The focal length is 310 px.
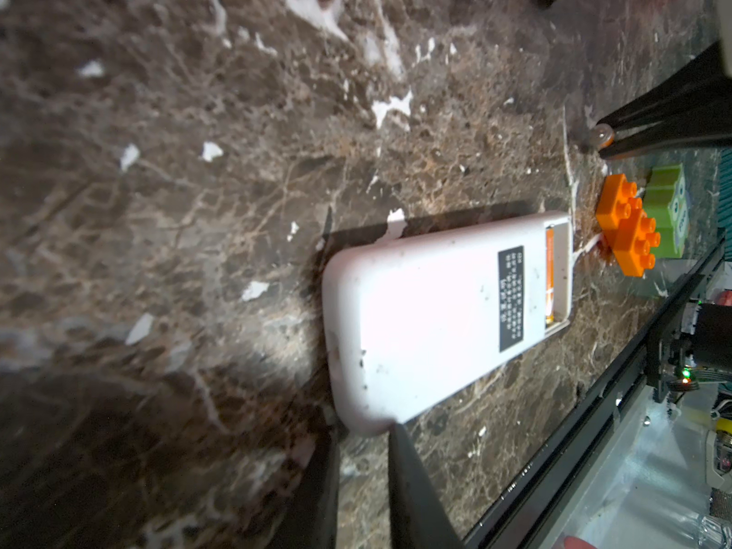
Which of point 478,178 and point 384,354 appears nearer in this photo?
point 384,354

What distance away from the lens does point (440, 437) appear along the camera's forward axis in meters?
0.133

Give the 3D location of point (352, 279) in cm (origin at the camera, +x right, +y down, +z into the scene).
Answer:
(-0.4, 0.1, 8.2)

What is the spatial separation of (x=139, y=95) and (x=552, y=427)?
24.5 centimetres

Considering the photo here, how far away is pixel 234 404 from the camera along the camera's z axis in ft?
0.267

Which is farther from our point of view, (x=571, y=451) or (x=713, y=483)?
(x=713, y=483)

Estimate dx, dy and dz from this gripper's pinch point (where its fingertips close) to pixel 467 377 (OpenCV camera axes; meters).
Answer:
(0.038, -0.015, 0.014)

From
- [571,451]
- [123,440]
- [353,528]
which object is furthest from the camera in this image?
[571,451]

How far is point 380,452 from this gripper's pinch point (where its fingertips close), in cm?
2.3

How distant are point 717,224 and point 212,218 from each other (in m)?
0.687

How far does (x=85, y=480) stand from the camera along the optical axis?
6.5 cm

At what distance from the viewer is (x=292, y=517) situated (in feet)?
0.207

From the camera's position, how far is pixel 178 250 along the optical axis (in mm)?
71

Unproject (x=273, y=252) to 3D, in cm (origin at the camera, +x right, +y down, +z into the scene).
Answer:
(-2.6, -0.6, 8.4)

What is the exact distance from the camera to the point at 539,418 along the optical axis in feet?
0.607

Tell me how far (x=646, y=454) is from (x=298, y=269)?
0.402 metres

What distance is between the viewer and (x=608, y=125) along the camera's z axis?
6.69 inches

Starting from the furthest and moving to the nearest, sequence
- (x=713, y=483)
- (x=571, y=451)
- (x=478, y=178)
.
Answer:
1. (x=713, y=483)
2. (x=571, y=451)
3. (x=478, y=178)

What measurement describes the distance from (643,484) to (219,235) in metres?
0.433

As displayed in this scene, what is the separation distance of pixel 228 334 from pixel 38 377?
0.035m

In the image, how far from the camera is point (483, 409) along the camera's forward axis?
0.495ft

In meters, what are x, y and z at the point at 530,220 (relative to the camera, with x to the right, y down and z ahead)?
(0.068, -0.021, 0.129)

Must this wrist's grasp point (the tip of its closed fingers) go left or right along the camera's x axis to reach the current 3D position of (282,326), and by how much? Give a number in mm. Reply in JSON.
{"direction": "left", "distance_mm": 21}

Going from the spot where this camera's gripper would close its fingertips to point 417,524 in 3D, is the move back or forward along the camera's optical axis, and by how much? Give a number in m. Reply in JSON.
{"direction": "back", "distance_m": 0.034}

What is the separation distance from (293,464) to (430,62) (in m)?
0.135

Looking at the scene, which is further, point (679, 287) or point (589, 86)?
point (679, 287)

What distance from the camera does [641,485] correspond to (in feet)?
1.011
